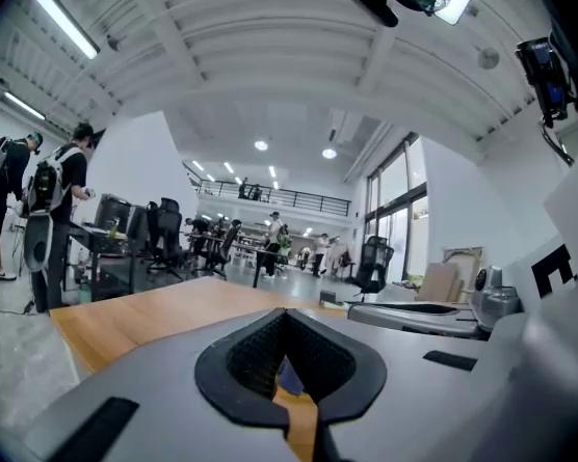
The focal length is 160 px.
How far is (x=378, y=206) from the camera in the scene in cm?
500.1

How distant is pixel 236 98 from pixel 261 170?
5.044m

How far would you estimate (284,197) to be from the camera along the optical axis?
21.386ft

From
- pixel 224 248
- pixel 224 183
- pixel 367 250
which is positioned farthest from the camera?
pixel 224 183

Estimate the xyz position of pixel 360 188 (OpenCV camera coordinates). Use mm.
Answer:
(2879, -1720, 5980)

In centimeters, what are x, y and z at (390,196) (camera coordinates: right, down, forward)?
(313.4, -105.9, 437.5)

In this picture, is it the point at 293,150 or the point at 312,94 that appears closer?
the point at 312,94

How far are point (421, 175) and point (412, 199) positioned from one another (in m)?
0.630

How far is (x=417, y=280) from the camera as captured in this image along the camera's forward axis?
275.8 cm

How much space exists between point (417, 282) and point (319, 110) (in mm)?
5095

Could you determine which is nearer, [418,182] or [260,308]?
[260,308]

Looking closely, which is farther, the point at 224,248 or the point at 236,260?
the point at 236,260

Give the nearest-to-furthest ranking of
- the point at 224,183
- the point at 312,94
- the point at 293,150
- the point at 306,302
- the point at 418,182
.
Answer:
1. the point at 306,302
2. the point at 312,94
3. the point at 418,182
4. the point at 293,150
5. the point at 224,183

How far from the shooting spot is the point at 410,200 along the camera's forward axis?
341.8 cm

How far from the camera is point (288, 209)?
20.457ft

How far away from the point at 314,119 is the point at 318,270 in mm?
5123

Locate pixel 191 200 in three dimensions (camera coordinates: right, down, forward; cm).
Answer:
(-333.3, -104.7, 482.3)

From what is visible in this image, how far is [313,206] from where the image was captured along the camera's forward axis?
6461 millimetres

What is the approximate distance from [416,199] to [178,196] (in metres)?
6.381

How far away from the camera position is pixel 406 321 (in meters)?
0.085

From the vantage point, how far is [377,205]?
5.059m

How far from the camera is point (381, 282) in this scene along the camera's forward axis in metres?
2.135

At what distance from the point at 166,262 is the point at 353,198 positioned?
6.519 m
